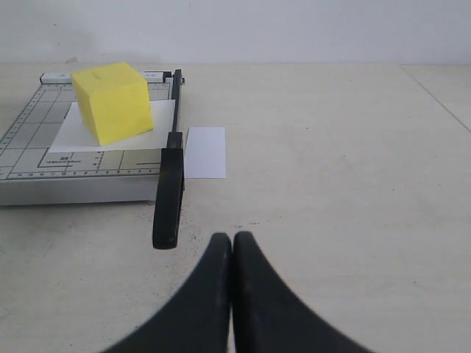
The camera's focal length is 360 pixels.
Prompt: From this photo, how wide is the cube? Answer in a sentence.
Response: The width of the cube is 0.075 m.

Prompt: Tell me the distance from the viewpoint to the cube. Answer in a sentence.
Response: Measured from the camera, the cube is 0.360 m away.

